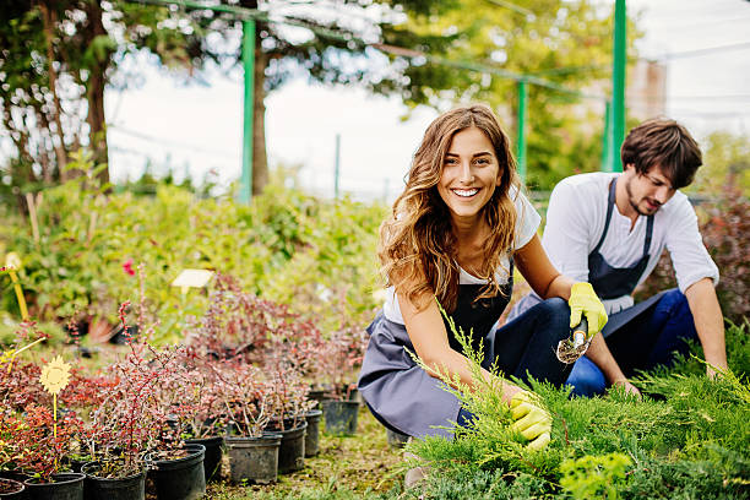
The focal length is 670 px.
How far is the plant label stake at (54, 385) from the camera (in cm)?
196.0
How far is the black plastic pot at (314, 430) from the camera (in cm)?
276.0
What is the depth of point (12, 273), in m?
2.787
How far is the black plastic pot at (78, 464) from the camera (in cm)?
201.2
